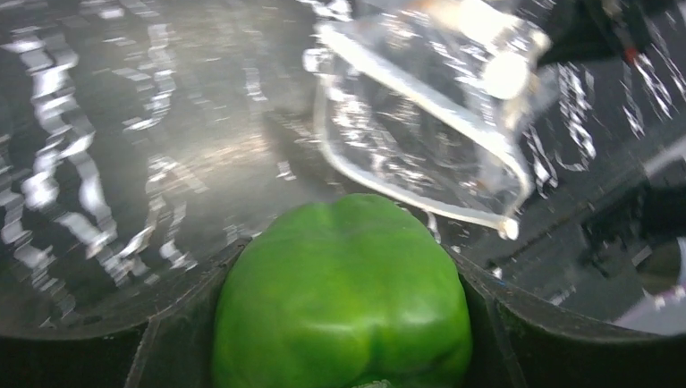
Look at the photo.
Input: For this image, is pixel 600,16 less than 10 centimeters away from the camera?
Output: no
